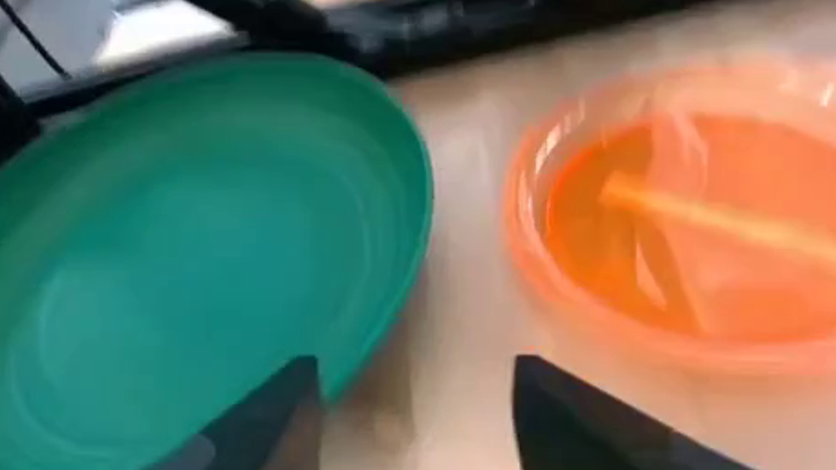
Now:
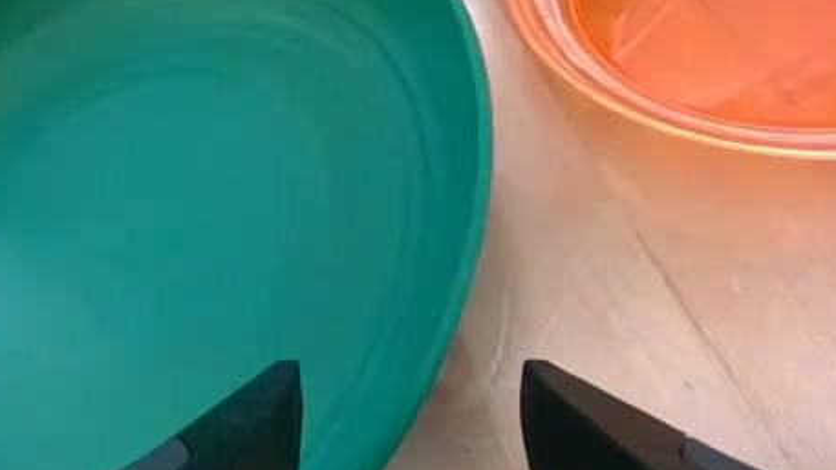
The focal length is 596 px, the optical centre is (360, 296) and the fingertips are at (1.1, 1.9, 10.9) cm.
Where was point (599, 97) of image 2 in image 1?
[540, 278]
